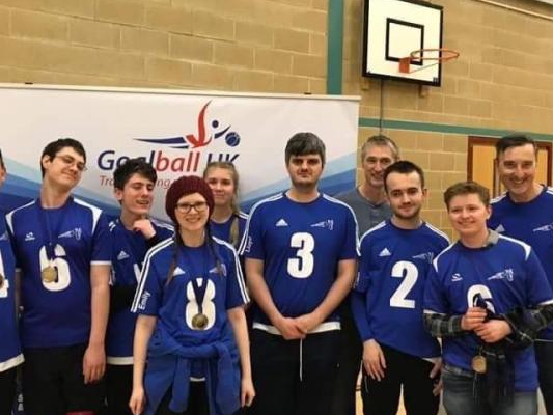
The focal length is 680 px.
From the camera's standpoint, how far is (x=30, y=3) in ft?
15.4

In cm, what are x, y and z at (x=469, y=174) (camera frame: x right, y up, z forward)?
(214, 36, 753)

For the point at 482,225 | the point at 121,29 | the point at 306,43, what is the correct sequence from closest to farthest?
the point at 482,225
the point at 121,29
the point at 306,43

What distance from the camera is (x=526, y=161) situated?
2516mm

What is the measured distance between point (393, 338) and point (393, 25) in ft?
15.1

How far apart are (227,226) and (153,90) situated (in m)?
0.80

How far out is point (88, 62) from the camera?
4942mm

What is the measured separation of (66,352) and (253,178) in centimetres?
126

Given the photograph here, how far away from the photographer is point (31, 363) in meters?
2.62

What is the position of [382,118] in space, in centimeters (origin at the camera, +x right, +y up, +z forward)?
(104, 87, 667)

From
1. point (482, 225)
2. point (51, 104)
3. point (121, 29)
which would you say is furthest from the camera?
point (121, 29)

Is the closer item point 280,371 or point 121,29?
point 280,371

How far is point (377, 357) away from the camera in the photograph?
8.82 feet

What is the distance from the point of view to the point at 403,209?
2661 mm

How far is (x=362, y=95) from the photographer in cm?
654

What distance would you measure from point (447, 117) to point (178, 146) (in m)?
4.57

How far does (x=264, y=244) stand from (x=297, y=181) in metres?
0.29

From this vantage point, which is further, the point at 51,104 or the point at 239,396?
the point at 51,104

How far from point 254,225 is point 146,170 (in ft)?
1.67

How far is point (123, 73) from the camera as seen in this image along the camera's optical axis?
201 inches

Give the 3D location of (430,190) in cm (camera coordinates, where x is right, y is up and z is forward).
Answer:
(161, 18, 713)

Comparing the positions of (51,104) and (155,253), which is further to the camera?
(51,104)

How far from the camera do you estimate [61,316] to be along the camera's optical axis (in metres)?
2.62
